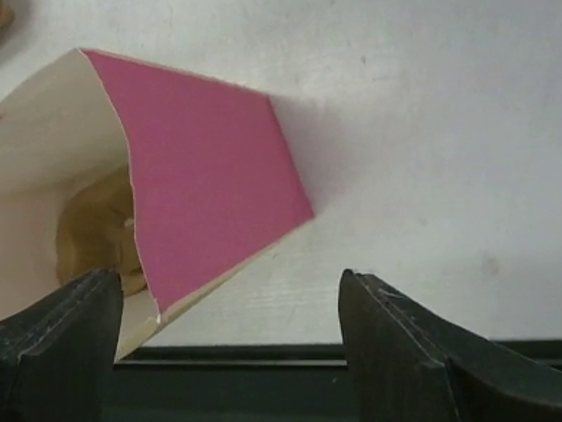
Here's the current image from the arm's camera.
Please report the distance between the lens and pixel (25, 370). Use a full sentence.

Along the camera's viewing axis, pixel (25, 370) is 80 mm out.

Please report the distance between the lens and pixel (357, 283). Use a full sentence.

Along the camera's viewing axis, pixel (357, 283) is 135 mm out.

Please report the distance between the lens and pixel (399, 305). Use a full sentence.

Along the camera's viewing axis, pixel (399, 305) is 113 mm out.

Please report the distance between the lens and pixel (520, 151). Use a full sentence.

Along the camera's viewing axis, pixel (520, 151) is 421 mm out.

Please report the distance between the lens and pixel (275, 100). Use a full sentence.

Along the camera's viewing axis, pixel (275, 100) is 463 mm out.

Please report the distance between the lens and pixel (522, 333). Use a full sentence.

Along the camera's viewing axis, pixel (522, 333) is 436 mm out.

